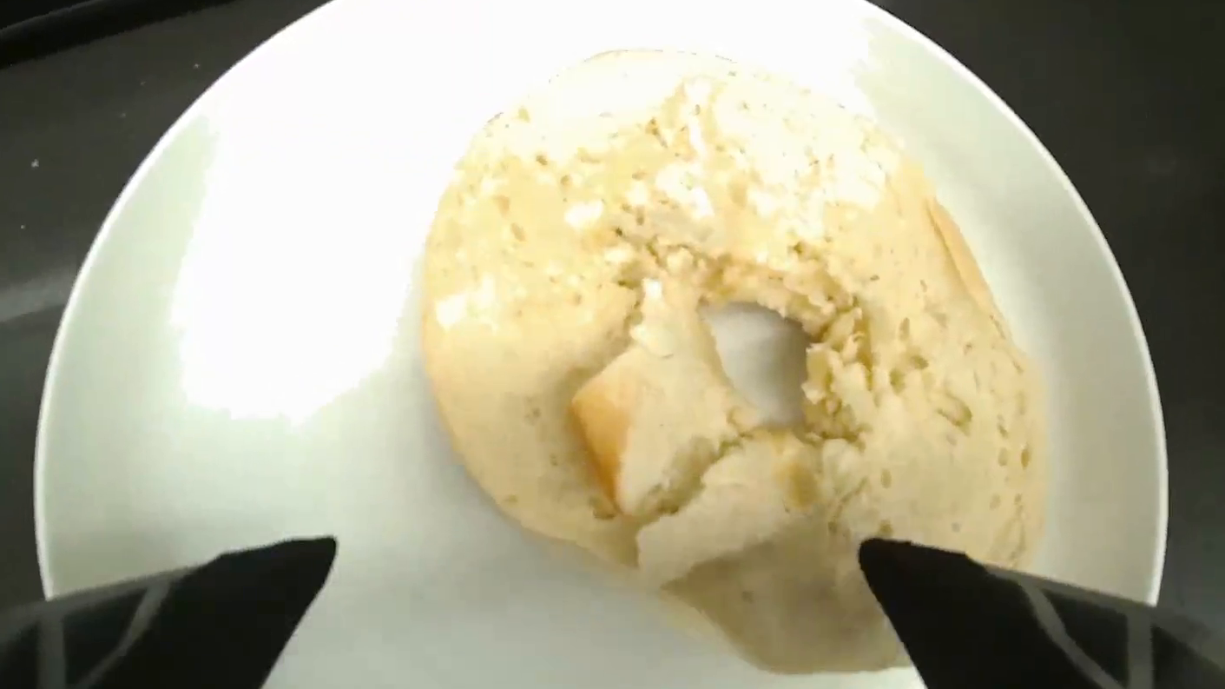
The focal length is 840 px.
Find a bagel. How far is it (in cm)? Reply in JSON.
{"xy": [654, 189], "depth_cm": 14.1}
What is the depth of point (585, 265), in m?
0.14
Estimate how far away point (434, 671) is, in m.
0.14
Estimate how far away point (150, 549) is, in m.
0.13
